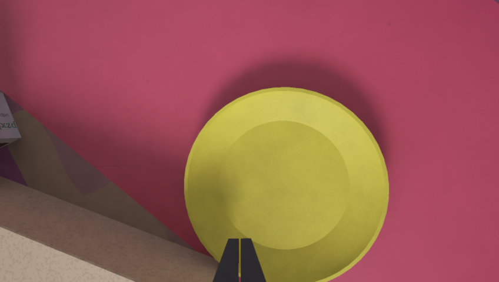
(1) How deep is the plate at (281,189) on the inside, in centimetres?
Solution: About 1.3 centimeters.
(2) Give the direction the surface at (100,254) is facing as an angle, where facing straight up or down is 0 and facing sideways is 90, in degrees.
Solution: About 90 deg.
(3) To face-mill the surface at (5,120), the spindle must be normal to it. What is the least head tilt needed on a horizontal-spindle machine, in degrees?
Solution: About 0 deg.
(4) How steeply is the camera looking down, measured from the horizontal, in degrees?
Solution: About 82 deg.
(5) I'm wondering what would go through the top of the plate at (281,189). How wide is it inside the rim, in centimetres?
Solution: About 12.6 centimeters.
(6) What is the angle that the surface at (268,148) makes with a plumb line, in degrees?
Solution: About 90 deg.
